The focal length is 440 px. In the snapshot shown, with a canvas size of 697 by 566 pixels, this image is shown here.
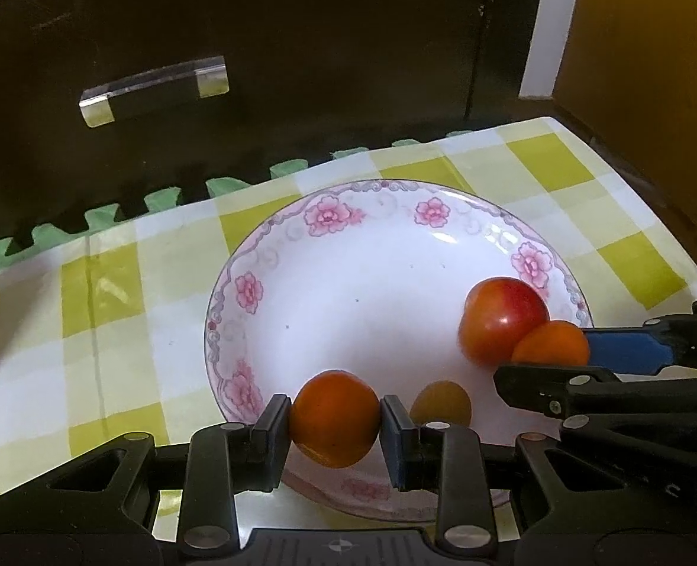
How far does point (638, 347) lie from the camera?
143mm

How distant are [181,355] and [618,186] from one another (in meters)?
0.341

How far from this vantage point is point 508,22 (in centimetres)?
27.3

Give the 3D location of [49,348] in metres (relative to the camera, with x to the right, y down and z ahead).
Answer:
(-0.173, 0.036, 0.212)

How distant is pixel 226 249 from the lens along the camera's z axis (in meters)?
0.262

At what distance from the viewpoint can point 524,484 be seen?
3.31 inches

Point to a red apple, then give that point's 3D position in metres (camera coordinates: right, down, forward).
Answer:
(504, 320), at (0.068, 0.016, 0.184)

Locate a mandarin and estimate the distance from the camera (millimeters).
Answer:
(336, 418), 136 millimeters

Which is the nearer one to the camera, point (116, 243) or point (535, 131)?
point (116, 243)

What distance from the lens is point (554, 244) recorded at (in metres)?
0.271

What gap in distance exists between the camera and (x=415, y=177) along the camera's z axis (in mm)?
300

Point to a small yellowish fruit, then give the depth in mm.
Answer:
[440, 404], 174 mm

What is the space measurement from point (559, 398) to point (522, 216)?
181 mm

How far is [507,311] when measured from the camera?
18.5cm

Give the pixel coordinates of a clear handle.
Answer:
(154,91)

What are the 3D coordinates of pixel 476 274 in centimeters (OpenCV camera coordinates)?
(7.2, -0.5, 24.3)

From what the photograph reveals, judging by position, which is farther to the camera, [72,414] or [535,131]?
[535,131]

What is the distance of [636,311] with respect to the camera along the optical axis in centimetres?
23.8

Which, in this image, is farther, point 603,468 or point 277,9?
point 277,9

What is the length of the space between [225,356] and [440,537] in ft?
0.471

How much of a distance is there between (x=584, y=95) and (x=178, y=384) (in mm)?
886
